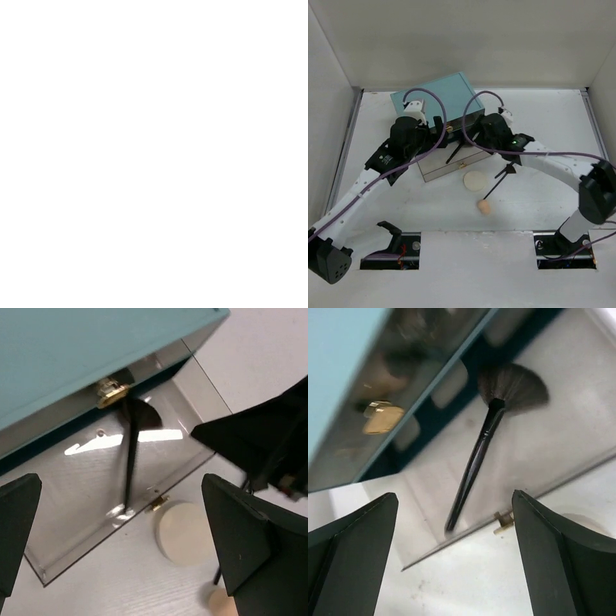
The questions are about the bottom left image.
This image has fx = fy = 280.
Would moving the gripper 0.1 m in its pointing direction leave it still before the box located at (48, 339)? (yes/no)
yes

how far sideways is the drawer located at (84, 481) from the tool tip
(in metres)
left: 0.065 m

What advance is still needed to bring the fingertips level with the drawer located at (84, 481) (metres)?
approximately 0.127 m

